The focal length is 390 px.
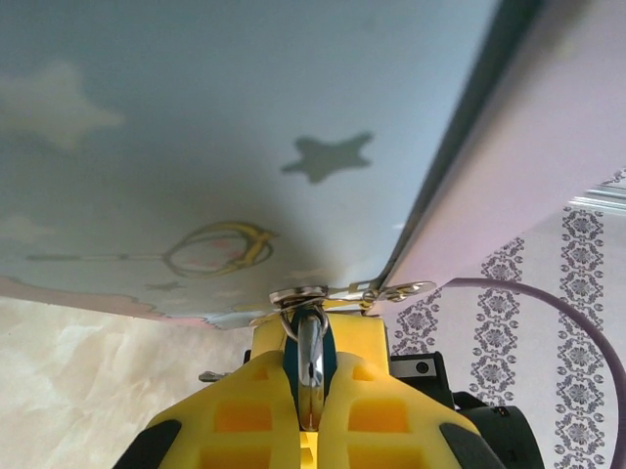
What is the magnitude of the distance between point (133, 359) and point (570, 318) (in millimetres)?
718

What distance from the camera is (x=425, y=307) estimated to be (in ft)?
2.253

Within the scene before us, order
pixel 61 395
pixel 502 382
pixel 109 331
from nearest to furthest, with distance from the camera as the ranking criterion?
pixel 61 395, pixel 109 331, pixel 502 382

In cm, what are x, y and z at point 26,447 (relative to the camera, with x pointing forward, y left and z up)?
(12.4, 9.1, -6.8)

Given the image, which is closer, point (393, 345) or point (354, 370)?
point (354, 370)

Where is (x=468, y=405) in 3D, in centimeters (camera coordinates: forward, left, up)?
(24.1, -10.2, -10.6)

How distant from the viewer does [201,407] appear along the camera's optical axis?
0.067 metres

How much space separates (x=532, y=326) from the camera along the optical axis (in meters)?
0.659

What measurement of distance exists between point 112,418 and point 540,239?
754 millimetres

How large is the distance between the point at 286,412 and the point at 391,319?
2.125 ft

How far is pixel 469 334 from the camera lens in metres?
0.665

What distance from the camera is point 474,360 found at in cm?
65.0

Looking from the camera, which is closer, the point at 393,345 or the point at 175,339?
the point at 175,339

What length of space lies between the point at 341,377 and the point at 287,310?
20 millimetres

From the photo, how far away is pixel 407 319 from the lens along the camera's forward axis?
0.682 m

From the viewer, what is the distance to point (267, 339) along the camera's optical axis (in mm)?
121

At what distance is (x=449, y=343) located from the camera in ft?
2.173

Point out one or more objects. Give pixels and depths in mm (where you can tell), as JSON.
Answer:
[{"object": "pastel-blue tin box", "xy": [197, 117]}, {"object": "padlock", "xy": [311, 355], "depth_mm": 76}]
